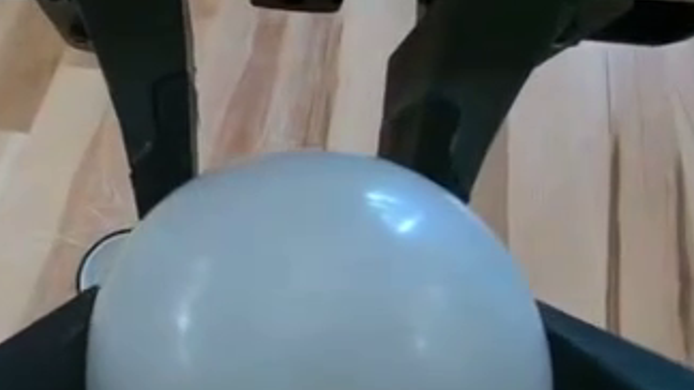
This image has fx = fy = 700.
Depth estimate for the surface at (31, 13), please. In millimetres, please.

426 millimetres

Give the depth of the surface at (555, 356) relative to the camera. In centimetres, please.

9.0 centimetres

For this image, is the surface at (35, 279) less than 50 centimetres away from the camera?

yes

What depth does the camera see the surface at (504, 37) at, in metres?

0.127 metres

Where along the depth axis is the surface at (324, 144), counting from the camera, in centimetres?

38.8 centimetres

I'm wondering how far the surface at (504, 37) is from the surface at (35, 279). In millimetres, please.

282 millimetres

